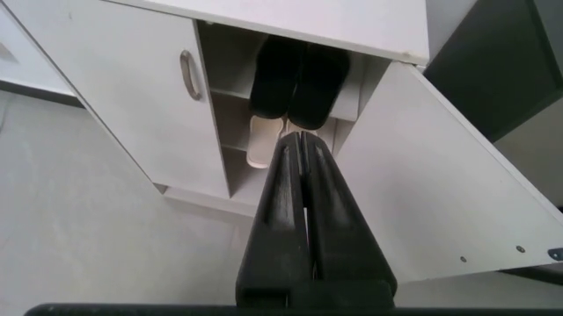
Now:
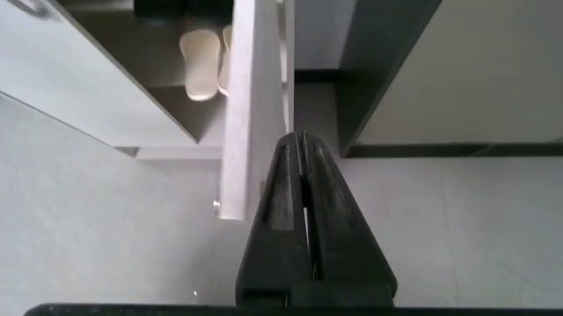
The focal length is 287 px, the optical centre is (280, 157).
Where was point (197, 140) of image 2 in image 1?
[231, 193]
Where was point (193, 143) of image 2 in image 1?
[224, 195]
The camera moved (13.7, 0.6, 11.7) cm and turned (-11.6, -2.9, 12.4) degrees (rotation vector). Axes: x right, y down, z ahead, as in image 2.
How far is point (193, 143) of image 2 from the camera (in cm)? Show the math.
In image 1: (224, 195)
Lens distortion: small
Without the rotation = (224, 195) rotated by (11.6, 2.9, -12.4) degrees = (242, 146)
Parallax in x = 242 − 193 = 49 px
Pixels from centre = 242 − 280 = -38 px
Depth = (focal length × move right − pixels from centre × move ahead) ÷ parallax = (287 × 13.7 − (-38) × 11.7) ÷ 49 = (3931.9 − (-444.6)) ÷ 49 = 4376.5 ÷ 49 = 89.3 cm
